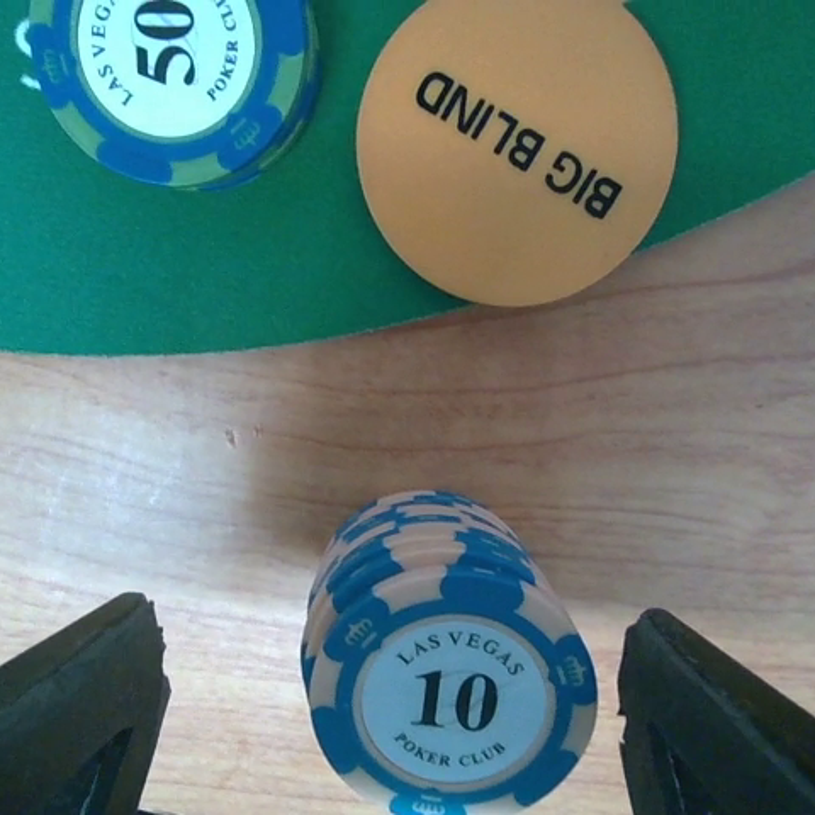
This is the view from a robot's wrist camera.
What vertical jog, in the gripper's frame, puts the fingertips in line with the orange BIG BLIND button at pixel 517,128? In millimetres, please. up by 66 millimetres
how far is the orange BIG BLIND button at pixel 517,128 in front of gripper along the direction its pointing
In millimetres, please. 38 millimetres
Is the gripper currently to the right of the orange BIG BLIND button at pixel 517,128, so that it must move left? no
